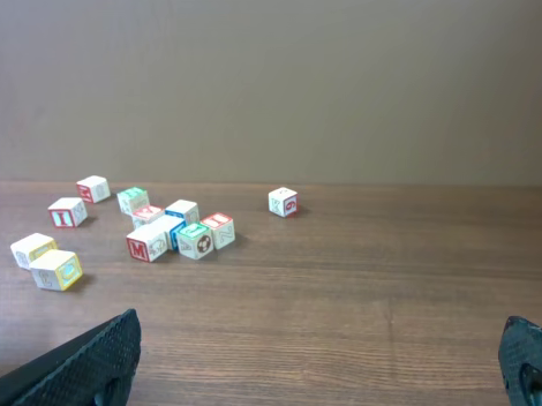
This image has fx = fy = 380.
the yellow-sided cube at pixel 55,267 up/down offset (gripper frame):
Down 14.9 cm
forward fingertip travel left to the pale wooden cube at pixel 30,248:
27.1 cm
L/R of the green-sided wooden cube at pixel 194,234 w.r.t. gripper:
Left
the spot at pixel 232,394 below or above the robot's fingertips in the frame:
Below
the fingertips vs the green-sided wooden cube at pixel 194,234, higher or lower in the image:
Lower
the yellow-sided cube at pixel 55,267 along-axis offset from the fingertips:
23.8 cm
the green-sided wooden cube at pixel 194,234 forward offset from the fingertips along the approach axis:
30.0 cm
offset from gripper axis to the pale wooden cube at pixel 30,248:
Left 31.9 cm, down 14.8 cm
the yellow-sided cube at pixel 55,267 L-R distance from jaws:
Left 27.0 cm
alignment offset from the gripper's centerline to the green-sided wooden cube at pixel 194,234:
Left 14.7 cm, down 14.6 cm
